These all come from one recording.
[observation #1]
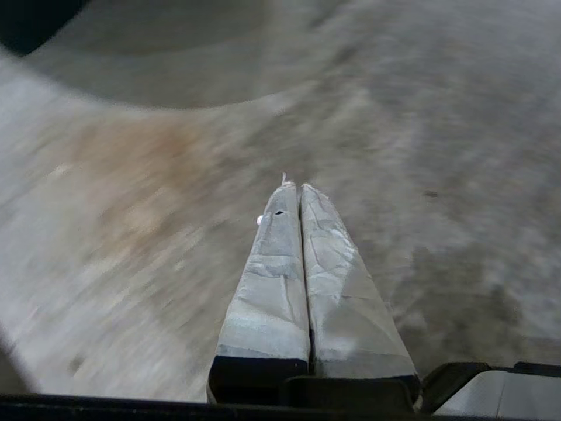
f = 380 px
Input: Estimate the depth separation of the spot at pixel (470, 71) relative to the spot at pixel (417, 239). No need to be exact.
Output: around 106 mm
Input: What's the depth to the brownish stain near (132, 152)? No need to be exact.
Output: around 689 mm
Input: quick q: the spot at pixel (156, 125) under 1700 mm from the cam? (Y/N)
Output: Y
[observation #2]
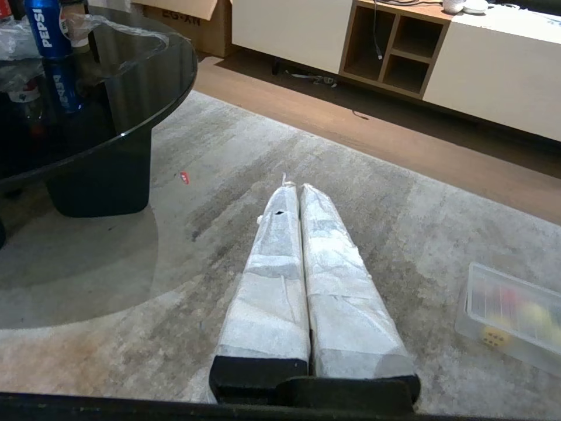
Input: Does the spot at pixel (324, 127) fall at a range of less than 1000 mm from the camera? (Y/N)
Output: N
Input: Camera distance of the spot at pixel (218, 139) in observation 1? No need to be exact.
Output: around 707 mm
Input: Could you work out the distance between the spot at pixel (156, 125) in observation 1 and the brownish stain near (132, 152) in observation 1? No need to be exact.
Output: around 70 mm
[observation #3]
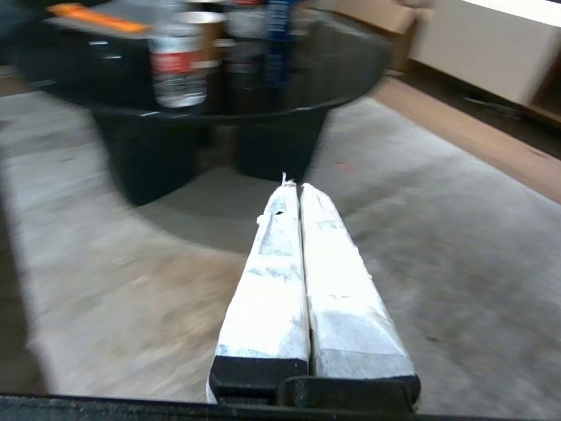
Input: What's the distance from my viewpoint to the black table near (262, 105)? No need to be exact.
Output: around 682 mm
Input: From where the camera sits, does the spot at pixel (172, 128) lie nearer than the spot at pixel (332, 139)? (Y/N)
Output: Y
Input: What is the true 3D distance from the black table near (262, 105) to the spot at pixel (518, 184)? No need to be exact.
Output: around 1101 mm
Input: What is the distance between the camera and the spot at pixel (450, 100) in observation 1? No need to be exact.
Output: around 762 mm
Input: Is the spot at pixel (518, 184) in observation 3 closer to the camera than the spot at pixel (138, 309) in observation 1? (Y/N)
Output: N
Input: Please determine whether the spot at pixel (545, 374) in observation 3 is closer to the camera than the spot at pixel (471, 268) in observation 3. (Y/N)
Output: Y
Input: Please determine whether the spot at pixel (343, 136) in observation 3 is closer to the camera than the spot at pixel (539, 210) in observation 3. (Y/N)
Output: N
